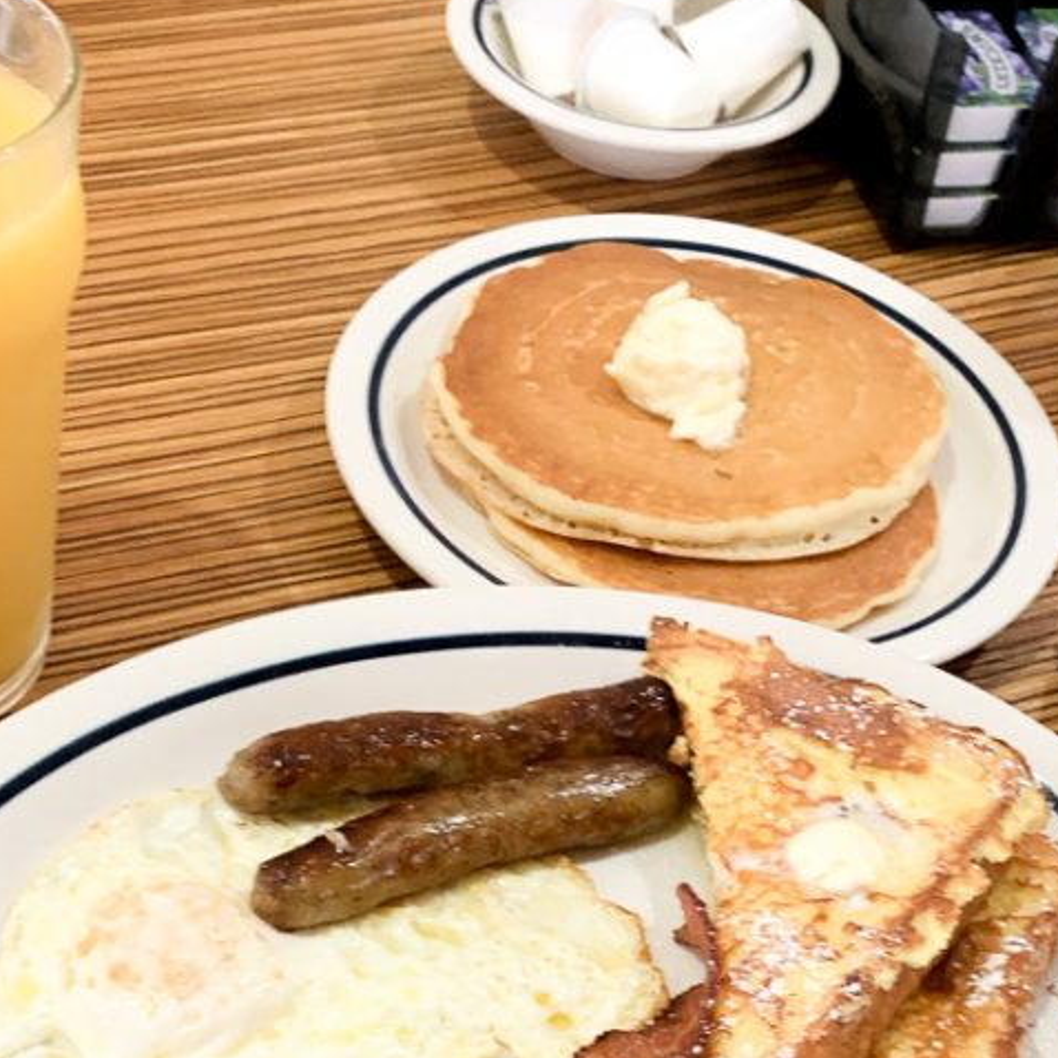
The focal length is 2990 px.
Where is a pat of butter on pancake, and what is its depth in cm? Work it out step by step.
Pixel: (685, 366)
Edges: (649, 299), (729, 448)
Size in pixels = √((729 − 649)² + (448 − 299)²) = 169 px
Physical size ≈ 4.0 cm
Distance = focal length × physical size / size in pixels = 2990 × 4.0 / 169 = 70.8 cm
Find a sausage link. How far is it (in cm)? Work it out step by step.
Pixel: (448, 744)
Edges: (220, 782), (673, 713)
Size in pixels = √((673 − 220)² + (782 − 713)²) = 458 px
Physical size ≈ 9.4 cm
Distance = focal length × physical size / size in pixels = 2990 × 9.4 / 458 = 61.4 cm
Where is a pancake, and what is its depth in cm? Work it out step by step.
Pixel: (713, 583)
Edges: (432, 459), (915, 587)
Size in pixels = √((915 − 432)² + (587 − 459)²) = 500 px
Physical size ≈ 11.5 cm
Distance = focal length × physical size / size in pixels = 2990 × 11.5 / 500 = 68.8 cm
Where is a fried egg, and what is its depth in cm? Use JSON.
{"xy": [253, 1056], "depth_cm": 56.9}
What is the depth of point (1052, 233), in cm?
83.6
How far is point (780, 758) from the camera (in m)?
0.612
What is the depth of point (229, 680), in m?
0.624
